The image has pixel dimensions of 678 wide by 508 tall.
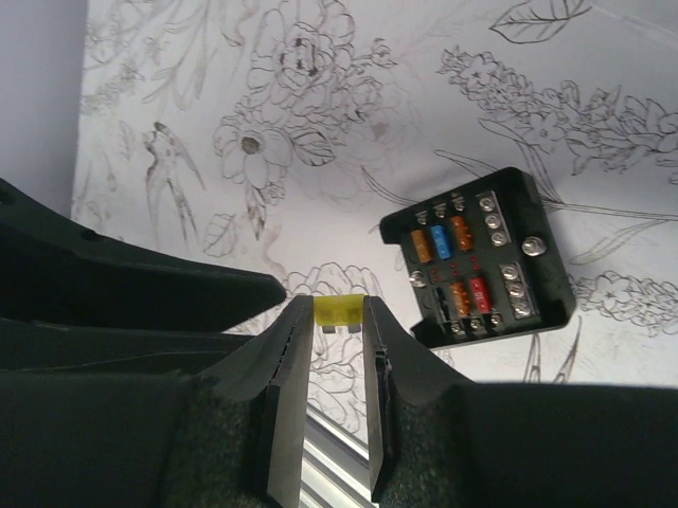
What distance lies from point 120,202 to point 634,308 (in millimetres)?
516

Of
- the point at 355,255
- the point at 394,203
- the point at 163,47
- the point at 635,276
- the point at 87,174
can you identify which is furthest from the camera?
the point at 87,174

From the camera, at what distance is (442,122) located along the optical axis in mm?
263

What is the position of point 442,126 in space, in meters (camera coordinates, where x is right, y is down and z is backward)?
(0.063, -0.082, -0.263)

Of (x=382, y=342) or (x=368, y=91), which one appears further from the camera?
(x=368, y=91)

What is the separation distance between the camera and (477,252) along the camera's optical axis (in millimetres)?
231

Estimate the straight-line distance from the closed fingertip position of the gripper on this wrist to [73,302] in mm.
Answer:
106

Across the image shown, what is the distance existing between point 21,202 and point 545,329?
23.8 centimetres

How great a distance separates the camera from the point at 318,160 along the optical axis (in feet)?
1.056

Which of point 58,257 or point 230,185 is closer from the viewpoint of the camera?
point 58,257

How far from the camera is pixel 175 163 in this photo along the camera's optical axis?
428 mm

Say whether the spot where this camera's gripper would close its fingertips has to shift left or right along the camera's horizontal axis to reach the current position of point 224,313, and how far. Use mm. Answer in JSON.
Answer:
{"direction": "left", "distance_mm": 46}

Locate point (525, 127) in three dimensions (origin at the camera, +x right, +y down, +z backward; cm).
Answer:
(10.4, -7.3, -23.5)

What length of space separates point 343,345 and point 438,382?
25.2cm

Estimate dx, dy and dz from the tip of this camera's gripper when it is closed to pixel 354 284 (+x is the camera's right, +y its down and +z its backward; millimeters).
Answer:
(15, 3, -163)

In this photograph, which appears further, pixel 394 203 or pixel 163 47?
pixel 163 47

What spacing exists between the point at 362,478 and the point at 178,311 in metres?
0.226

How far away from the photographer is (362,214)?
303 millimetres

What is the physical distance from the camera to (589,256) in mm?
222

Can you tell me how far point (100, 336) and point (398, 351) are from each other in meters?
0.099

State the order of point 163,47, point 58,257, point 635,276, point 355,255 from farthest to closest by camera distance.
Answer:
point 163,47
point 355,255
point 635,276
point 58,257

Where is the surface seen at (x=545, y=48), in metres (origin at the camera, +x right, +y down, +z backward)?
(0.111, -0.114, -0.226)

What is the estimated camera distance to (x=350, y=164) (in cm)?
30.5

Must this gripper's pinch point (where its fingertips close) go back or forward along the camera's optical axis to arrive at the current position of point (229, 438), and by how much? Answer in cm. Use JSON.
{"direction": "back", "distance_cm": 9.8}

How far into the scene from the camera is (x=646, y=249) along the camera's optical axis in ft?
0.681

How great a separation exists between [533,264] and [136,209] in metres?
0.431

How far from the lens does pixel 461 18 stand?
0.821ft
